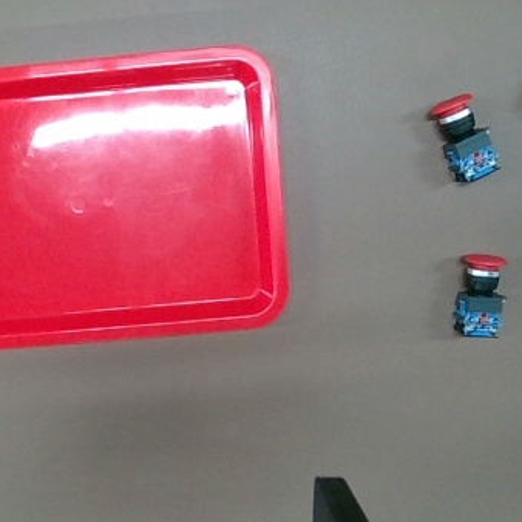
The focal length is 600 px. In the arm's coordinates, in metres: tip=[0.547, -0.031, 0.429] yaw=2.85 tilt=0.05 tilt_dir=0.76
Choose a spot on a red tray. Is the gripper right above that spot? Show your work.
Red tray: pixel (104, 190)
Where the gripper would land: (177, 268)
Gap right in the image ≈ -0.069 m
Gap up in the image ≈ 0.077 m
Image right, in the arm's axes = (cos(yaw), sin(yaw)) = (cos(2.85), sin(2.85)) = (-0.958, 0.287)
Image up, in the arm's axes = (-sin(yaw), cos(yaw)) = (-0.287, -0.958)
Move = gap right · image right + gap up · image up = -0.069 · (-0.958, 0.287) + 0.077 · (-0.287, -0.958) = (0.044, -0.094) m
Goal = tip + move = (0.547, -0.031) + (0.044, -0.094) = (0.591, -0.125) m
Length of the move = √(0.044² + (-0.094)²) = 0.104 m
Lined up (within 0.02 m)? 0.104 ≥ 0.02, so no
